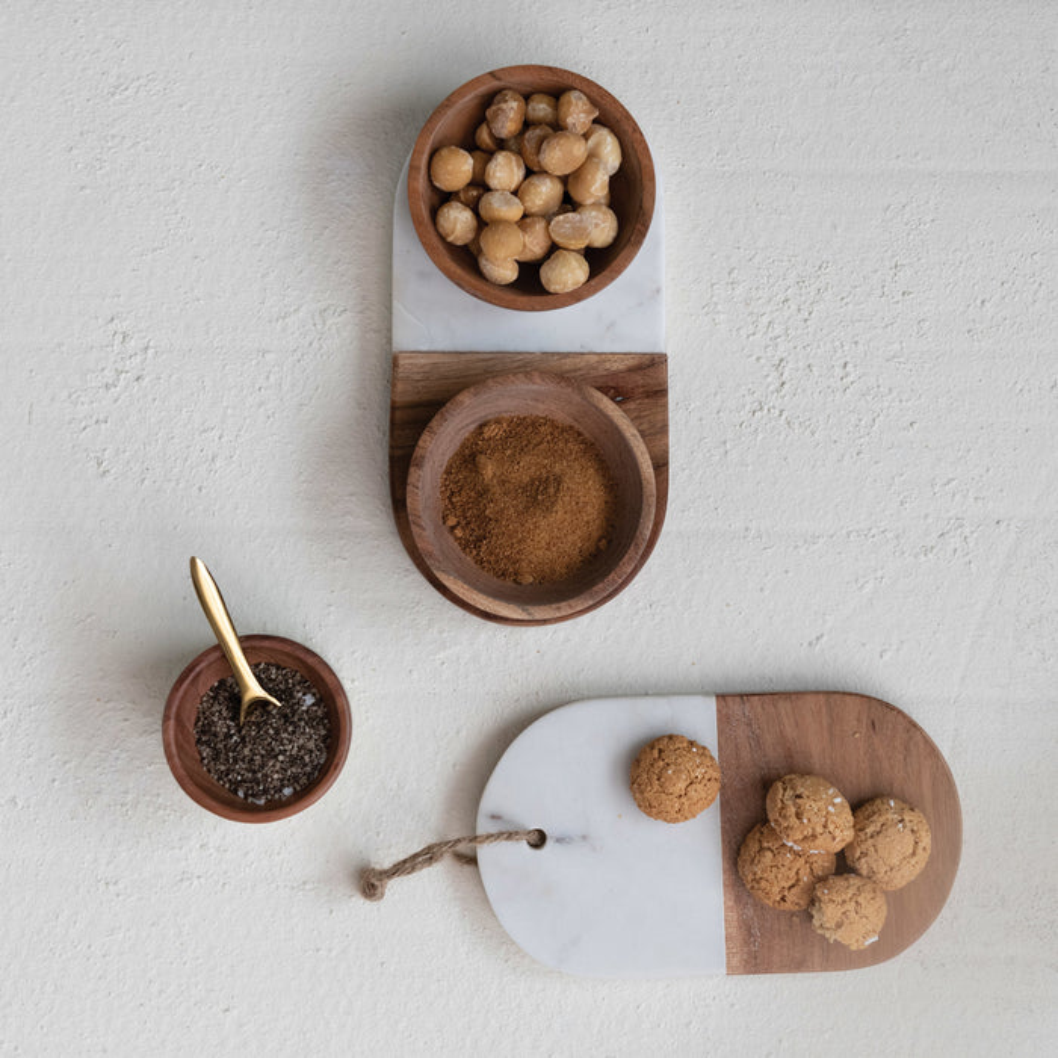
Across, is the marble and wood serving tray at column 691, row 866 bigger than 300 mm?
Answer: No
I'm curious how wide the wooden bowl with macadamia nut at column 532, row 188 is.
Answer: Around 108 mm
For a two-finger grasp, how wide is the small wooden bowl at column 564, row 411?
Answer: Around 110 mm
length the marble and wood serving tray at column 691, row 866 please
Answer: Around 216 mm
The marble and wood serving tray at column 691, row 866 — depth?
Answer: Around 668 mm
